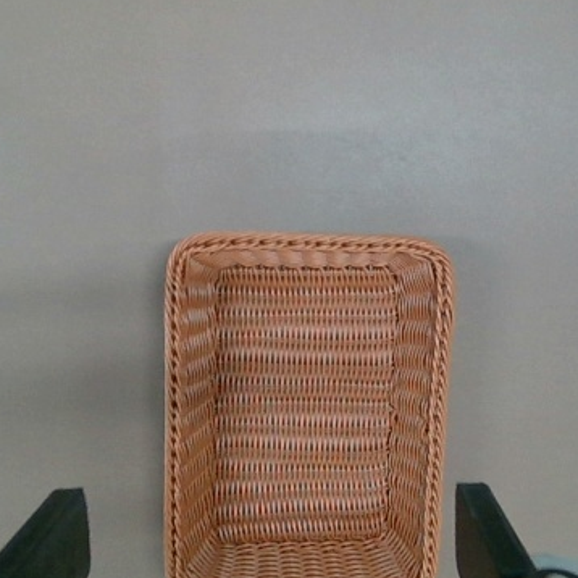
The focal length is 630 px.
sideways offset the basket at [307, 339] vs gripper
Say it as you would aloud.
right nine millimetres
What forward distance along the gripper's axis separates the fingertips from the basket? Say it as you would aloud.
four hundred twenty-two millimetres
